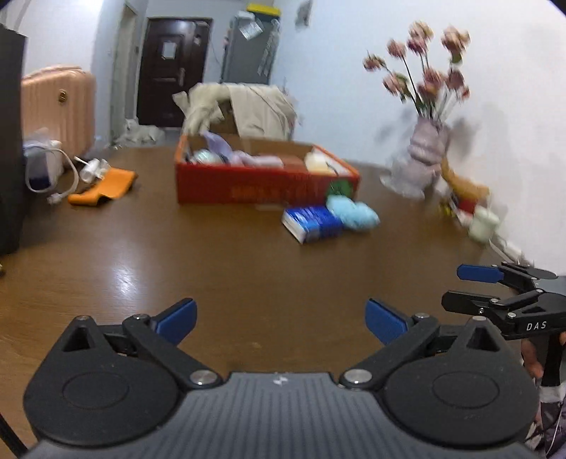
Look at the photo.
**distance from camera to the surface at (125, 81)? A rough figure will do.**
approx. 2922 millimeters

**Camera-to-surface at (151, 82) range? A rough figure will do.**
approx. 3605 millimeters

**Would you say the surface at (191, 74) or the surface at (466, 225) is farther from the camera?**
the surface at (191, 74)

